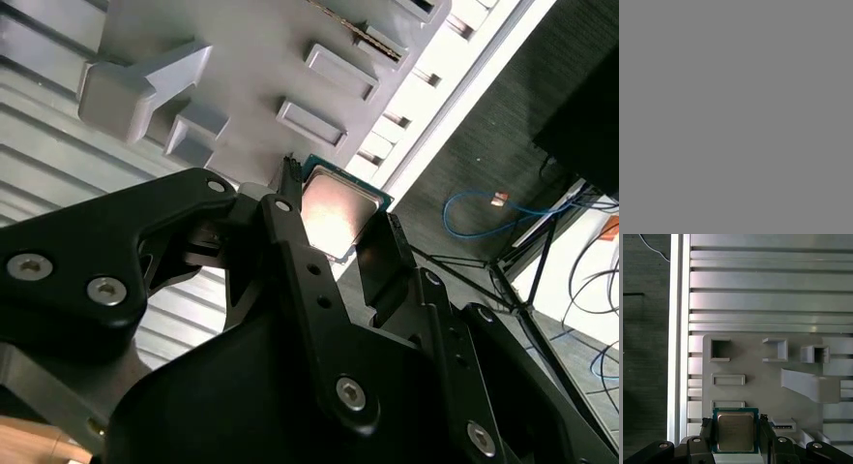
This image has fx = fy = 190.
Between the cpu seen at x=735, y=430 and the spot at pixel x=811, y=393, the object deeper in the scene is the spot at pixel x=811, y=393.
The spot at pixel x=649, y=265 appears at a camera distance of 1183 millimeters.
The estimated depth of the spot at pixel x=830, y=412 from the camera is 358 millimeters.
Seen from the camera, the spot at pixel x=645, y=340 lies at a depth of 1160 millimeters.
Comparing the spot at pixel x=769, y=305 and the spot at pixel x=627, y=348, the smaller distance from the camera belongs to the spot at pixel x=769, y=305.
